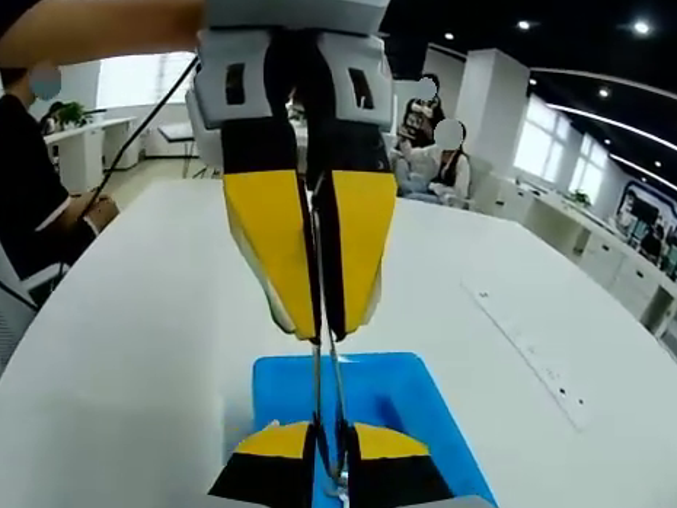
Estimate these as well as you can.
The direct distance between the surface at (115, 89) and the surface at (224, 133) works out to 5108 mm.
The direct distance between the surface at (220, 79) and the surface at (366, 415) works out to 232 mm.
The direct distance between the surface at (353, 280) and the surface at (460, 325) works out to 319 mm.
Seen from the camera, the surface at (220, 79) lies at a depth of 92 mm.
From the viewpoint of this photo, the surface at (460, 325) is 354 mm away.
